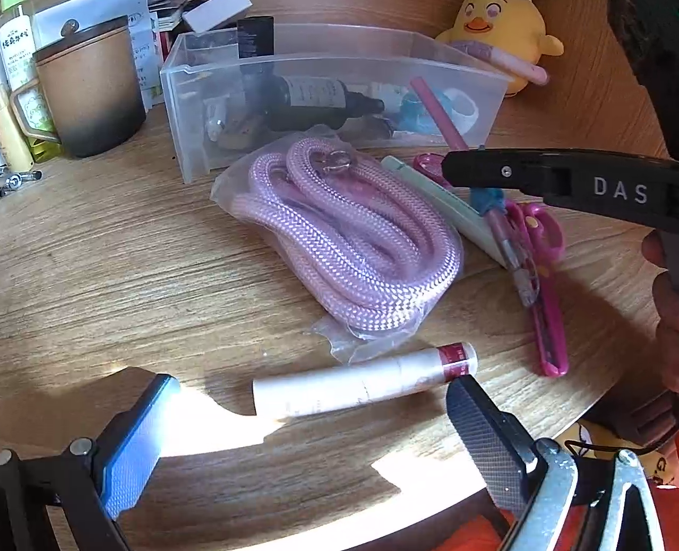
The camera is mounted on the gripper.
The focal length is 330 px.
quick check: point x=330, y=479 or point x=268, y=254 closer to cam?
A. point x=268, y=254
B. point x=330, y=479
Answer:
B.
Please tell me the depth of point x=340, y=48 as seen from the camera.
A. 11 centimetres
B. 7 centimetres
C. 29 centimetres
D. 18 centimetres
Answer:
C.
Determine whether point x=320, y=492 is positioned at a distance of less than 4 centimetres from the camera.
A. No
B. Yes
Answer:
A.
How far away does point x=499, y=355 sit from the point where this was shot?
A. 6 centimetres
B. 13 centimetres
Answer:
B.
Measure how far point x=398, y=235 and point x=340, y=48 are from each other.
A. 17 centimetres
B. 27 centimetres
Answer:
B.
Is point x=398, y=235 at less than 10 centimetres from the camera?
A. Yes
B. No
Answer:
B.
